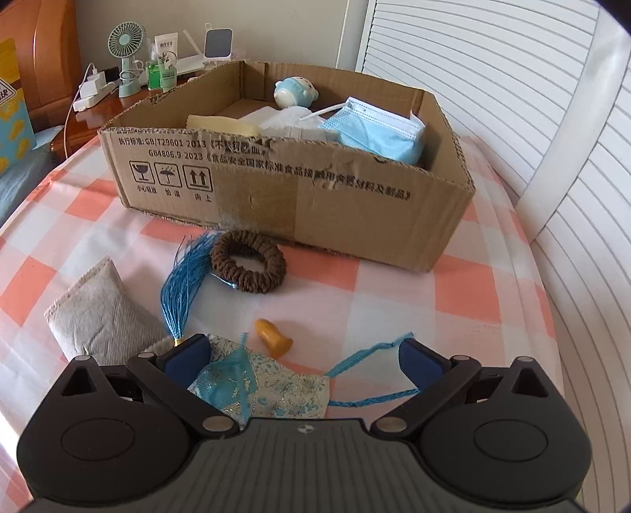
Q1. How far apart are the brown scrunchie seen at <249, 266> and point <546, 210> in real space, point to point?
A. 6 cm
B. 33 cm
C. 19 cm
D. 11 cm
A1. B. 33 cm

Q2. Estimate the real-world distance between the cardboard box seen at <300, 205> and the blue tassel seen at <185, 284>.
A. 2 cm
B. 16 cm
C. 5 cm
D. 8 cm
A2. D. 8 cm

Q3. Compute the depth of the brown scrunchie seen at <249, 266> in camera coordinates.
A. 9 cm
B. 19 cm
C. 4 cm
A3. B. 19 cm

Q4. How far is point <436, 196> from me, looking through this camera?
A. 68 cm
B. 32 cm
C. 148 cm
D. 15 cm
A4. D. 15 cm

